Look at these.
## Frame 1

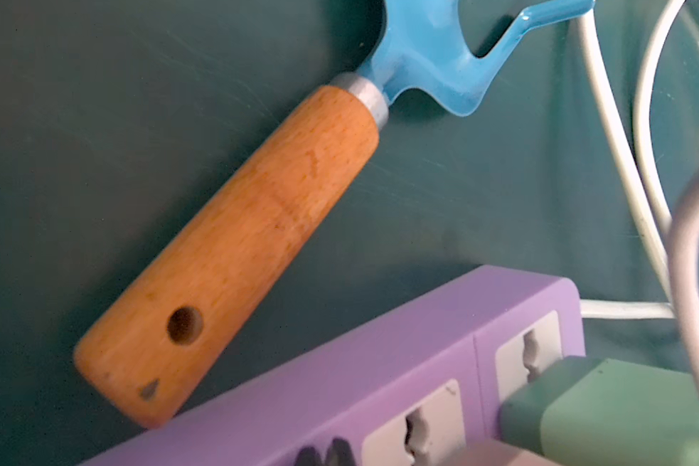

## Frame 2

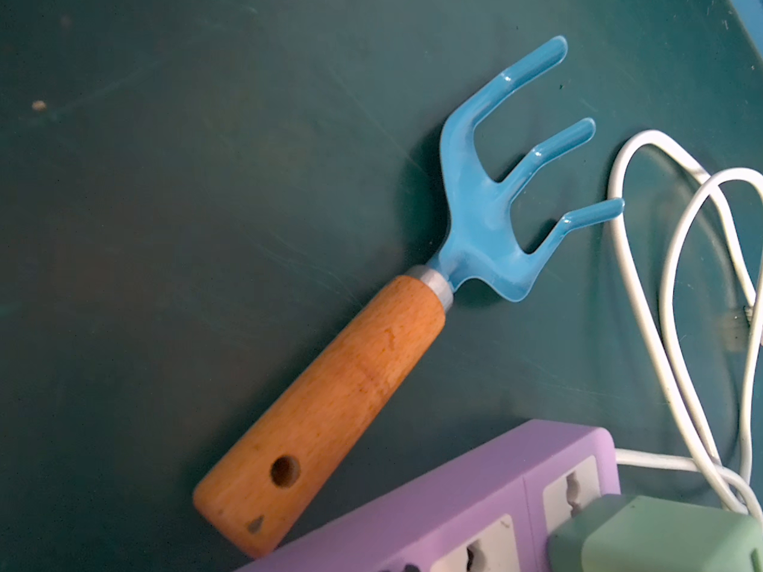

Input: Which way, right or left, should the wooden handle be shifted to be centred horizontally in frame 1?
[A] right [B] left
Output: A
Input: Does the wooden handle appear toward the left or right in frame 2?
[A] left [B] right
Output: A
